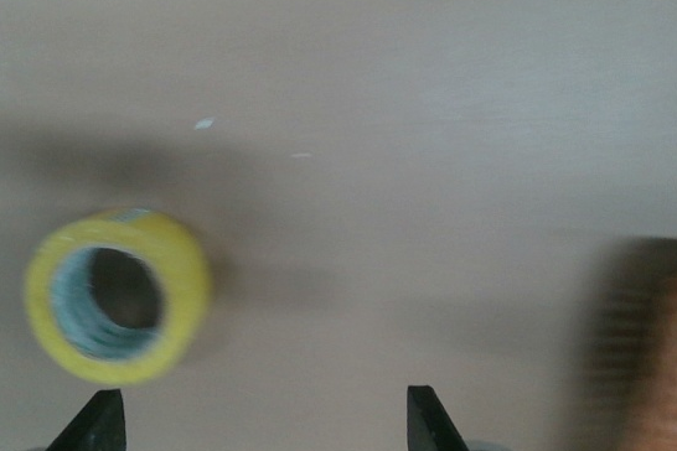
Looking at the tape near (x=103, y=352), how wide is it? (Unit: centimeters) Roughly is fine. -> 12 cm.
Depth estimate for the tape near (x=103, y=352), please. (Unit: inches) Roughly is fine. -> 13 in.
